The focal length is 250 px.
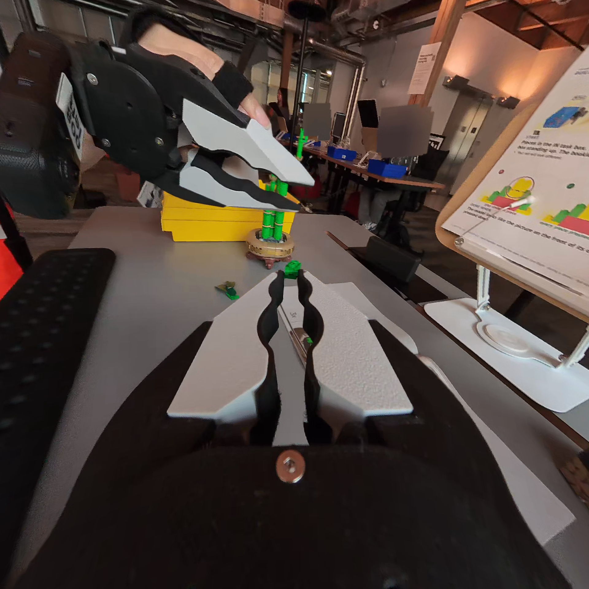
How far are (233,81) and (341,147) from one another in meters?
3.158

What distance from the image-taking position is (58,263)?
0.373 meters

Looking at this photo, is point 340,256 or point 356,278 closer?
point 356,278

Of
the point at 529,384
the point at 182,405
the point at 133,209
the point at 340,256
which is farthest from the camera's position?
the point at 133,209

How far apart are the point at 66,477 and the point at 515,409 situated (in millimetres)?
461

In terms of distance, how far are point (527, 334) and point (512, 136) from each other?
1.077 ft

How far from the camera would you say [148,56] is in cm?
14.1

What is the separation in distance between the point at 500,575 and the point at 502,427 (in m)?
0.337

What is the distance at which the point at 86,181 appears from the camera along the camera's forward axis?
3.036 m

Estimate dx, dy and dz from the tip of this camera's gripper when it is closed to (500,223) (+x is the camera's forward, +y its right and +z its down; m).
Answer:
(0.194, 0.291, -0.087)

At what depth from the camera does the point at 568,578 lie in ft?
0.605

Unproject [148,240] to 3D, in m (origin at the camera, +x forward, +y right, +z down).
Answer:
(0.522, -0.307, -0.114)

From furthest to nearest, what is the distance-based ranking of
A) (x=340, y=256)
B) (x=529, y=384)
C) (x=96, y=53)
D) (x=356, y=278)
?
(x=340, y=256)
(x=356, y=278)
(x=529, y=384)
(x=96, y=53)

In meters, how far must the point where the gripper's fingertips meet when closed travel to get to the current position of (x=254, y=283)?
0.304

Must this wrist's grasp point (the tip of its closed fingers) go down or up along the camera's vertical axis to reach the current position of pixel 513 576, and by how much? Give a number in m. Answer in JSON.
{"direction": "down", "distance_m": 0.056}

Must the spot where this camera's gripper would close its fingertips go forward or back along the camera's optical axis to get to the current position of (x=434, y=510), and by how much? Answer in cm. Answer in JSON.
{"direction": "back", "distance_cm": 10.9}

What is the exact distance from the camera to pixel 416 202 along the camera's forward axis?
2.740m

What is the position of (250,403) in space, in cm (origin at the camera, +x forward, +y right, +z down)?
(6.8, -1.2, 3.0)

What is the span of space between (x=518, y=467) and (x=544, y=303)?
9.360 ft

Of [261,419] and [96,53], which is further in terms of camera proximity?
[261,419]

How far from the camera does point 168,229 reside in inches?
20.09

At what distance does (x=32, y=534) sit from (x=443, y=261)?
10.363ft

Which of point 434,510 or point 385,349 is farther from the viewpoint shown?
point 385,349

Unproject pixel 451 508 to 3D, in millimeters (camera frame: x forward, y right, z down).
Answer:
(44, 28, 38)

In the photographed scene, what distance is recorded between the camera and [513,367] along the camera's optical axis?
1.194ft

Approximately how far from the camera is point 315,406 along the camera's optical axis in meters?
0.073

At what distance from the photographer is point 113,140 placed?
17.7 cm
